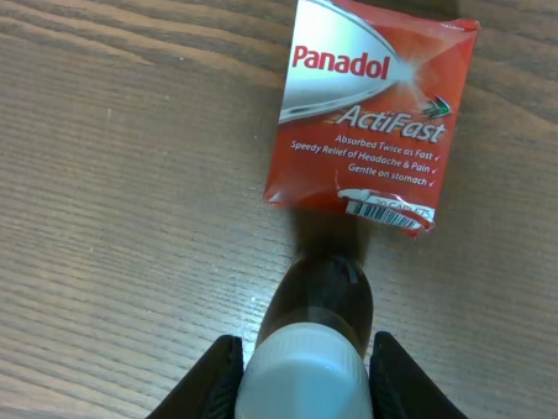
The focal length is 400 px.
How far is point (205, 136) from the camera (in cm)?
19.5
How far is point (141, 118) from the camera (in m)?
0.20
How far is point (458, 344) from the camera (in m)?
0.19
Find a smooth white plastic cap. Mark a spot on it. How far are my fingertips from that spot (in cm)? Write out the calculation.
Where the fingertips would meet: pixel (291, 355), depth ≈ 9.5 cm
Smooth white plastic cap: pixel (304, 397), depth ≈ 7.6 cm
Ahead = object depth - fingertip depth = 7.6 - 9.5 = -1.9 cm
Right of the fingertips ≈ 0.3 cm
Down from the fingertips ≈ 0.1 cm
Distance = √(ahead² + right² + down²) = √((-1.9)² + 0.3² + 0.1²) = 1.9 cm
